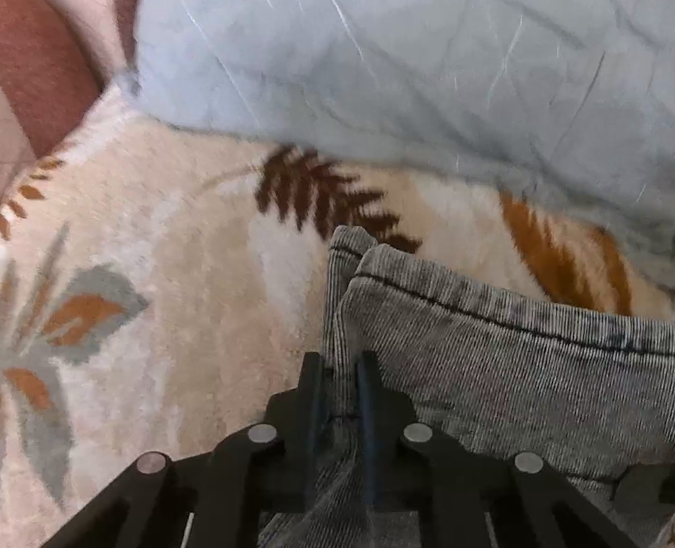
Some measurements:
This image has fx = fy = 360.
**how much deeper in the frame is the spot at pixel x=65, y=132 than the spot at pixel x=364, y=1
[centimetres]**
About 9.6 cm

**Does the spot at pixel x=207, y=178 or the spot at pixel x=502, y=452 sit farther from the camera?**
The spot at pixel x=207, y=178

**Depth estimate for the spot at pixel x=236, y=282, please. [centimetres]**
About 19.9 cm

